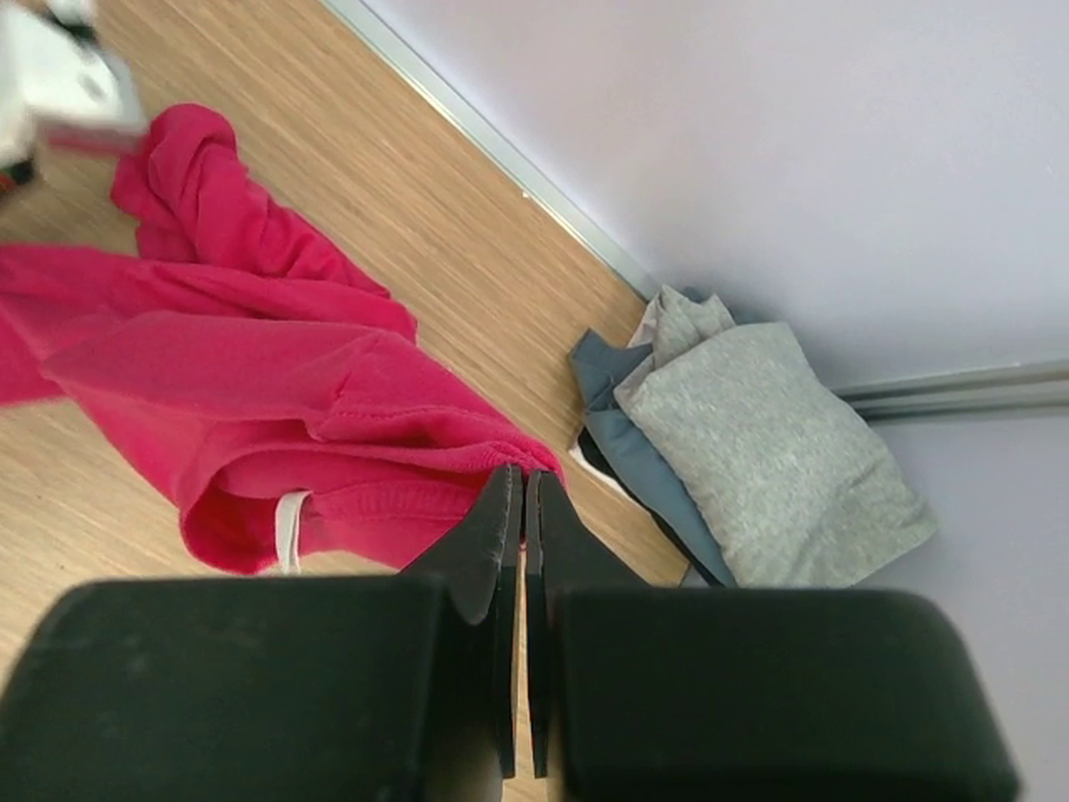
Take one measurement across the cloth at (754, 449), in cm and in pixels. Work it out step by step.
Actual size ≈ 14.2 cm
Edges: (690, 495), (832, 395)
Size in the image = √((832 - 690)² + (495 - 395)²) = 174 px
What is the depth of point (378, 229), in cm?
51.5
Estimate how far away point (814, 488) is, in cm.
49.0
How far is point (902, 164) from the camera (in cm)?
42.4
